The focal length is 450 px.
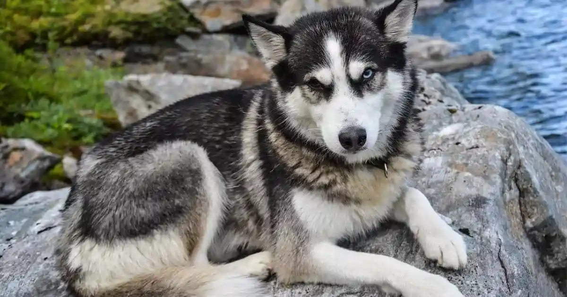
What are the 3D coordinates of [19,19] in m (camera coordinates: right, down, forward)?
(-3.65, -1.79, 6.19)

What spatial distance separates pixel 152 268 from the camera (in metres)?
2.11

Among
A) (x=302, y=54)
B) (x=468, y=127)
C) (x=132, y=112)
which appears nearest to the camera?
(x=302, y=54)

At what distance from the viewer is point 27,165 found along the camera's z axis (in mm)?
4348

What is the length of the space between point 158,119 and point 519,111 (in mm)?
2687

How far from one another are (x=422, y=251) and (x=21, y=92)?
508cm

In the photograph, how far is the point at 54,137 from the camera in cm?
494

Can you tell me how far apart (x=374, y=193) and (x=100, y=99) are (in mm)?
4392

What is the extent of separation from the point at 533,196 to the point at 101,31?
594 centimetres

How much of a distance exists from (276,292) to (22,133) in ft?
13.3

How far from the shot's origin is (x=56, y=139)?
195 inches

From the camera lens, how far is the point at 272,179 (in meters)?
2.21

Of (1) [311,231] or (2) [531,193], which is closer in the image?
(1) [311,231]

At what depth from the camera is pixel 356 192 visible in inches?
81.2

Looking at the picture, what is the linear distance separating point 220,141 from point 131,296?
88 cm

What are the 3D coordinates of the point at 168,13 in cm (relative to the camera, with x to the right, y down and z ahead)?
(-170, -199, 661)

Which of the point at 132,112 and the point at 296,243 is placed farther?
the point at 132,112

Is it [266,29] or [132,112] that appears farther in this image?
[132,112]

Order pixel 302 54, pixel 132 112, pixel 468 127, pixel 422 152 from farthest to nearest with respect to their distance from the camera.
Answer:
1. pixel 132 112
2. pixel 468 127
3. pixel 422 152
4. pixel 302 54

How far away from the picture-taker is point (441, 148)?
2.93 meters

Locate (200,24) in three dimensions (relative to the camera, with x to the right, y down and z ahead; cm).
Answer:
(-123, -185, 664)

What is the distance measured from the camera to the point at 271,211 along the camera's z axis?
221 cm

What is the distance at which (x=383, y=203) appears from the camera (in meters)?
2.13
